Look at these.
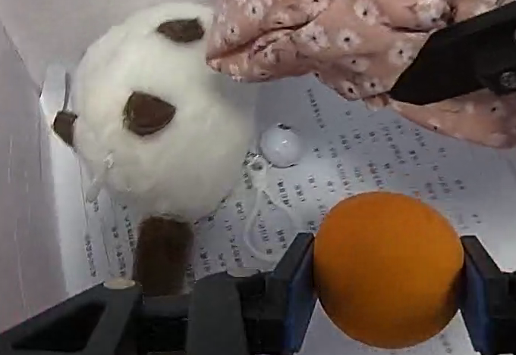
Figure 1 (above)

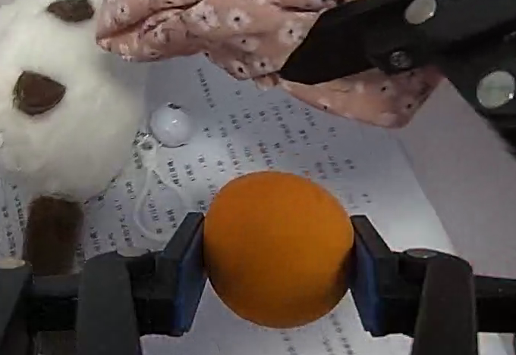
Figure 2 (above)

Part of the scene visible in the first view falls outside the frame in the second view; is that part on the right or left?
Left.
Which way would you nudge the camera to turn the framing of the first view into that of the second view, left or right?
Right.
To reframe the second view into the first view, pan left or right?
Left.
